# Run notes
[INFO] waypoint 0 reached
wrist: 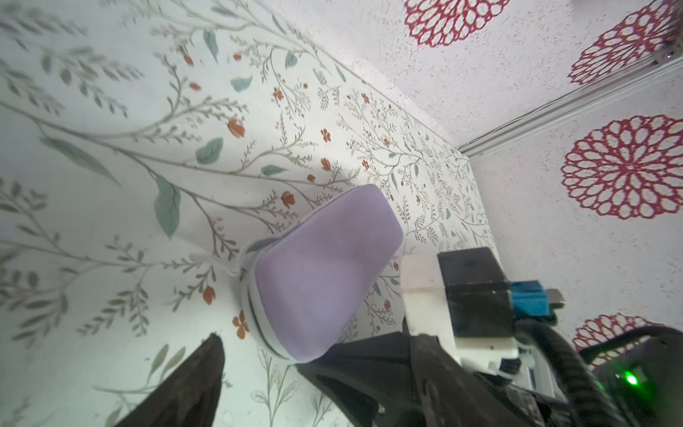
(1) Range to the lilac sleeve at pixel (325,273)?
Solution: 162 millimeters
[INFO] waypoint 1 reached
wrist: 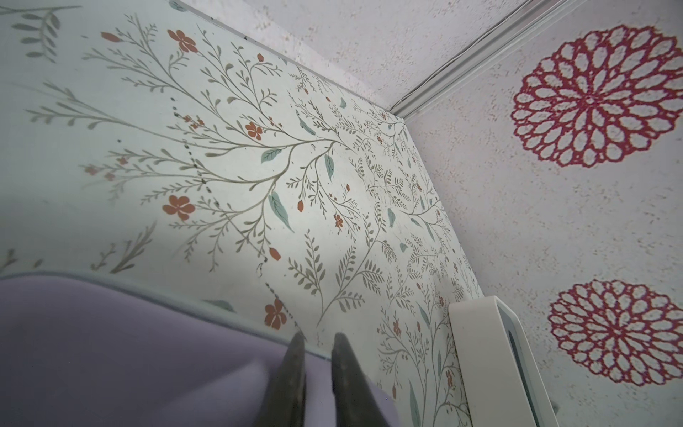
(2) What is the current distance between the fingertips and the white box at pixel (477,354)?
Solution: 285 millimeters
